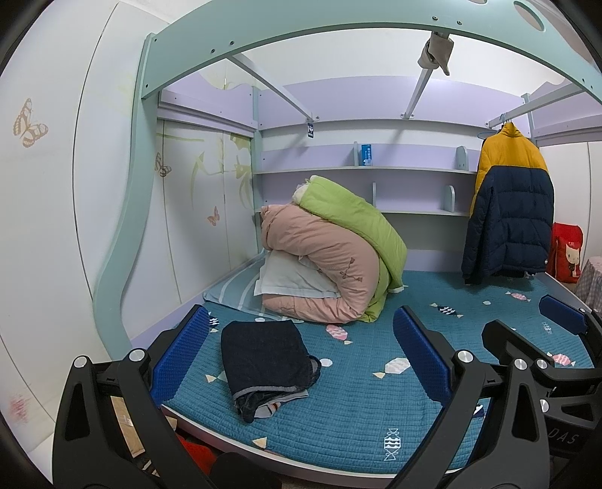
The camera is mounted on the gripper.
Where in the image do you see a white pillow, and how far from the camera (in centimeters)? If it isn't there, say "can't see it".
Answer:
(289,278), 92.4cm
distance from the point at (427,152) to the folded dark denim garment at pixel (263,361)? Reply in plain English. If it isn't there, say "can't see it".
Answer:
The actual distance between the point at (427,152) and the folded dark denim garment at pixel (263,361) is close to 131.4cm.
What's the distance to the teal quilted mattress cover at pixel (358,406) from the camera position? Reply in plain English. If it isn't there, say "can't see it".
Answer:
From the lens, the teal quilted mattress cover at pixel (358,406) is about 48.5cm away.
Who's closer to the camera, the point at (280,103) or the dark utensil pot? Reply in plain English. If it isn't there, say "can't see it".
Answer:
can't see it
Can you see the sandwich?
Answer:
no
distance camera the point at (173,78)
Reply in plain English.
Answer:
The point at (173,78) lies at roughly 49.4cm from the camera.
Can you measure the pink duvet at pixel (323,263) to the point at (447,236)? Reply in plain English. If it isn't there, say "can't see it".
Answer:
The segment joining the pink duvet at pixel (323,263) and the point at (447,236) has a length of 88.7cm.
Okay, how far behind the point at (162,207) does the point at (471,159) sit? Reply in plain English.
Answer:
Taking the point at (162,207) as the reference, the point at (471,159) is farther away by 20.1cm.
